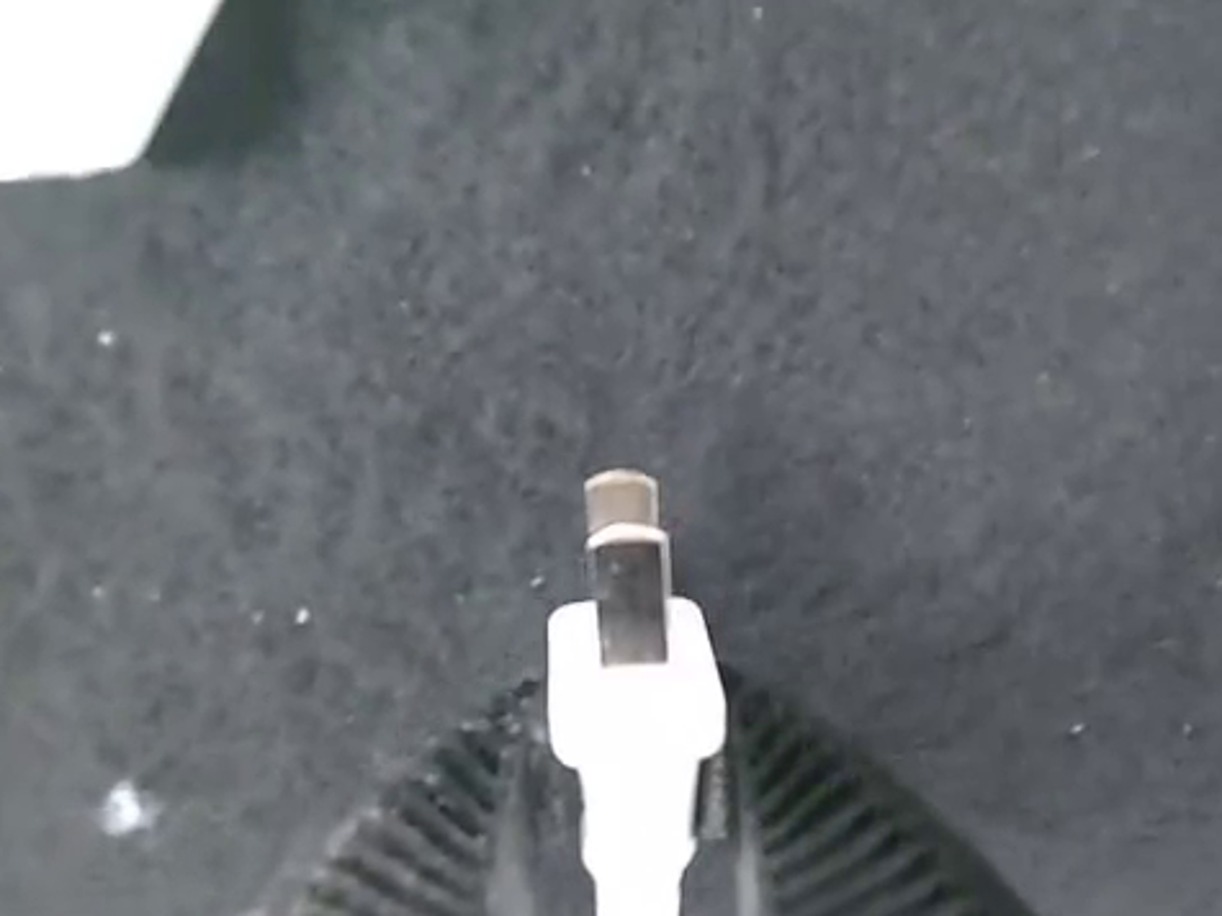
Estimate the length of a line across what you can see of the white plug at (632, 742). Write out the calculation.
Actual span ≈ 1.7 cm
Edge pixels: (557, 758), (726, 723)
Span in pixels = √((726 − 557)² + (758 − 723)²) = 173 px
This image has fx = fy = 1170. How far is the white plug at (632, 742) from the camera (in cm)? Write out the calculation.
Depth = focal length × actual span ÷ span in pixels = 1170 × 1.7 ÷ 173 = 11.5 cm
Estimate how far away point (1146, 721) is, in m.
0.137
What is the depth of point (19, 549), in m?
0.125
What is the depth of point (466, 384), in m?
0.120
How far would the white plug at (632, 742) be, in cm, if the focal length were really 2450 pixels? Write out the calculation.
Depth = focal length × actual span ÷ span in pixels = 2450 × 1.7 ÷ 173 = 24.1 cm
